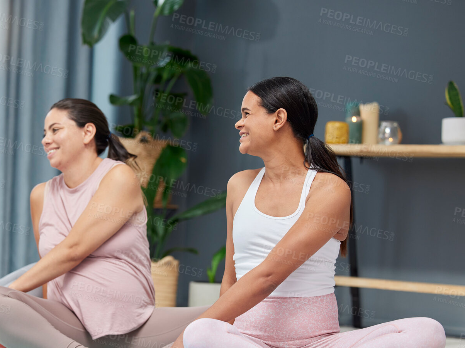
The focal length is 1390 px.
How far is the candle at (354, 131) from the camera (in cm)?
652.3
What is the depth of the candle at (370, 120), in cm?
649.6
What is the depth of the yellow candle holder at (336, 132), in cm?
657.0
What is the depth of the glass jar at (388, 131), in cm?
639.1
